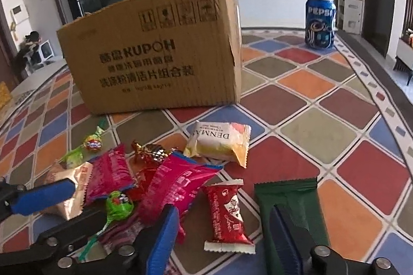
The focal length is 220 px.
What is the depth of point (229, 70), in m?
0.231
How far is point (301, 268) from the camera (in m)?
0.068
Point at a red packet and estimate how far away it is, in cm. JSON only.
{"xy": [227, 217], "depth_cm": 14.8}
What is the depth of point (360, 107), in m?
0.243
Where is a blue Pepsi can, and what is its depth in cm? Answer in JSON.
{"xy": [320, 20], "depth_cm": 34.1}
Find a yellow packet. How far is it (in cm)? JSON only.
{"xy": [219, 141], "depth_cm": 19.4}
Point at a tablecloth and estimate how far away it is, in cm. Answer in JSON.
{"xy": [345, 132], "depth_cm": 21.6}
